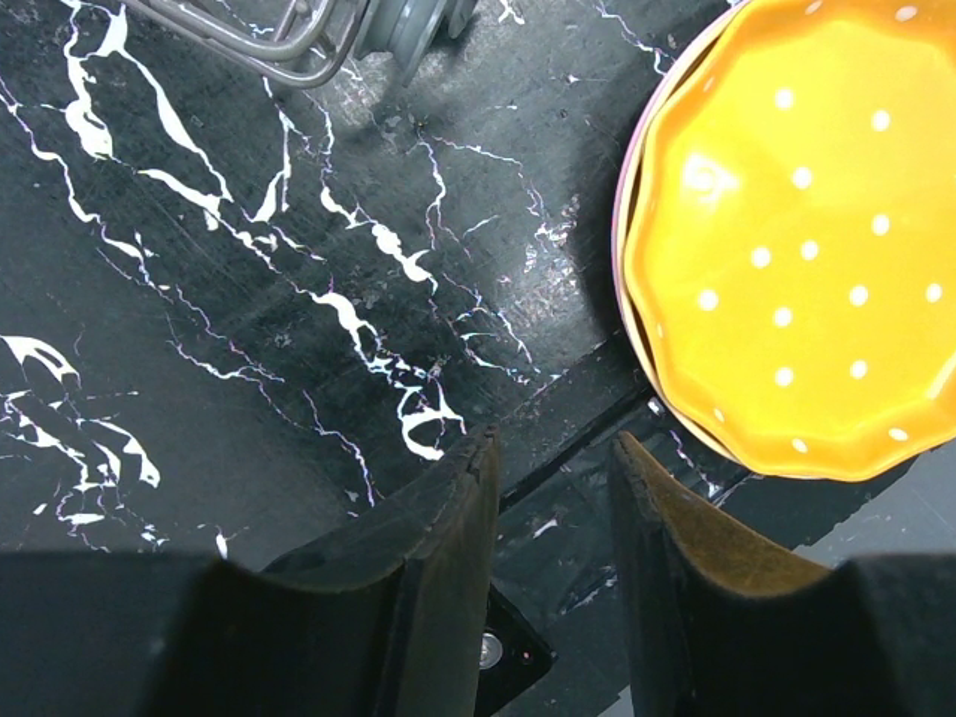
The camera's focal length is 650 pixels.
Is the orange plate at x=850, y=220 sitting left or right of the fingertips?
right

Along the line the hand is pointing, how far ahead of the fingertips does the orange plate at x=850, y=220 lie? Give it in inches.
5.1

